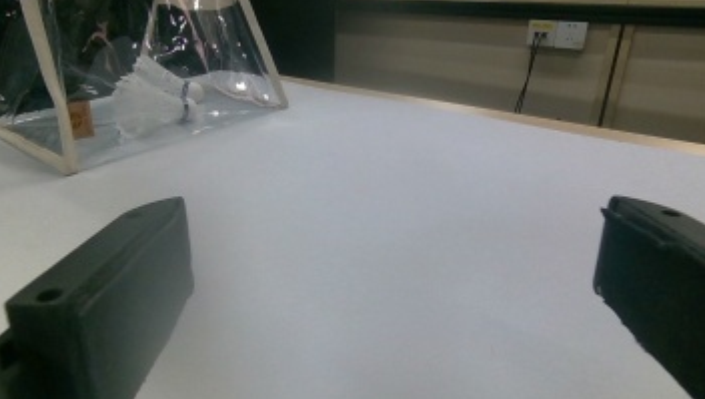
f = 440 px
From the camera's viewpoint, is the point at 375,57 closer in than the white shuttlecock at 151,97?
Nope.

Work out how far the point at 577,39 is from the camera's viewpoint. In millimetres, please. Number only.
1287

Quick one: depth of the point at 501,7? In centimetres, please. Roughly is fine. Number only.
138

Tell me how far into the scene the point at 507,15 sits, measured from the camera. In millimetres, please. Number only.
1377

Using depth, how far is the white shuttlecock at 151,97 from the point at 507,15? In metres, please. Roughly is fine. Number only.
1.29

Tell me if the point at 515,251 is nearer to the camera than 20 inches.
Yep.

